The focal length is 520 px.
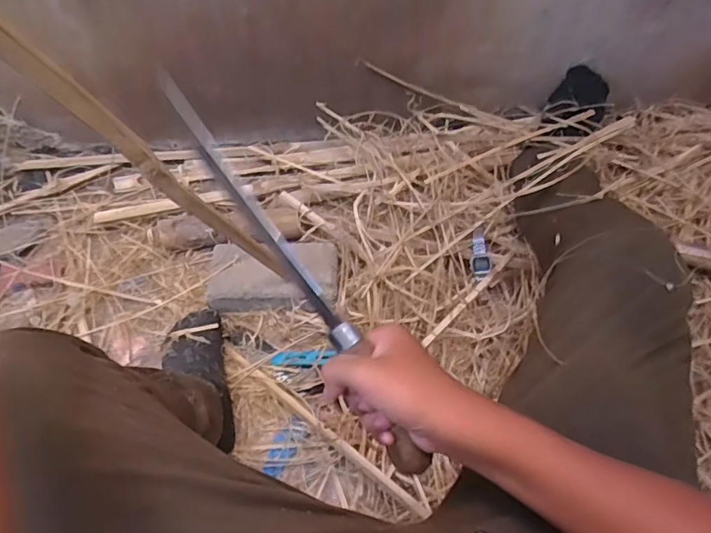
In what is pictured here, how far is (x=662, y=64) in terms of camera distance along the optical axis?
2.852 feet

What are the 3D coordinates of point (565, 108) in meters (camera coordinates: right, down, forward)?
(0.348, -0.262, 0.861)

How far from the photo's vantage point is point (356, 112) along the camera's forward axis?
0.944 m

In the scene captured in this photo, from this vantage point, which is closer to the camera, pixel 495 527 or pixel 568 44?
pixel 495 527

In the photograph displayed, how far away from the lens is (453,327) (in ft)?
2.555

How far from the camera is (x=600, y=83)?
0.893 metres

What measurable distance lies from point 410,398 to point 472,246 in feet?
1.654

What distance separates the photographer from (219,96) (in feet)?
3.060

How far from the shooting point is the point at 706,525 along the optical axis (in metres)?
0.335

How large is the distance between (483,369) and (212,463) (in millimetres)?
498

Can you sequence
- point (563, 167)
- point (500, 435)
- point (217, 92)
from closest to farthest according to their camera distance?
point (500, 435) → point (563, 167) → point (217, 92)

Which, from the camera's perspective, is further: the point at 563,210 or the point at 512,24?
the point at 512,24

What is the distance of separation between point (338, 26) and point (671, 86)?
58.7 centimetres

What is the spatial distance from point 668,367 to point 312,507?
1.085 ft

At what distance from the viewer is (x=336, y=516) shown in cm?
41.0

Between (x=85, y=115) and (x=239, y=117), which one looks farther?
(x=239, y=117)

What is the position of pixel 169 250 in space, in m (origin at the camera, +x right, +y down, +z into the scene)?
(-0.327, -0.029, 0.913)

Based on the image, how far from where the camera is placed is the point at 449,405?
36.6 cm

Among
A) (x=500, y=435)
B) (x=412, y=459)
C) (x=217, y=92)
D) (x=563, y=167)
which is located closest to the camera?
(x=500, y=435)

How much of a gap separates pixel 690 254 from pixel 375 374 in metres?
0.654

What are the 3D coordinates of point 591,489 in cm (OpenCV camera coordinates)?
(15.7, 14.9, 34.5)

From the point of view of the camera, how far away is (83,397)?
13.80 inches

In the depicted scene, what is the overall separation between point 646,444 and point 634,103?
697 millimetres
